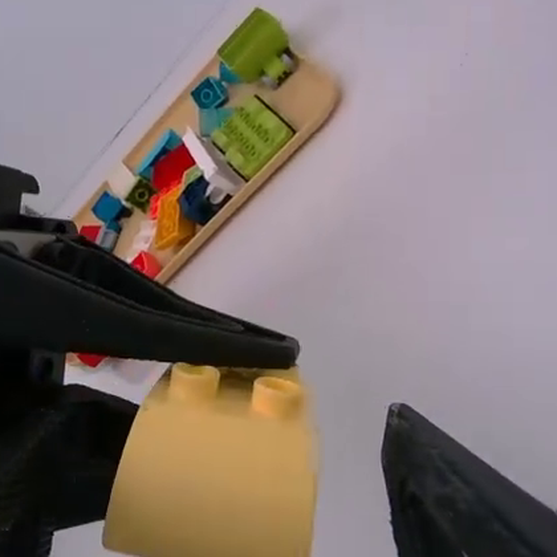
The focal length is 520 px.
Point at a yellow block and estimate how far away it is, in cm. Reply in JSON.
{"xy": [214, 492], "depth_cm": 7.9}
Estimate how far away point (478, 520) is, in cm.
6.1
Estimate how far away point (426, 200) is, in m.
0.32
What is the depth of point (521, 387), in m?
0.23
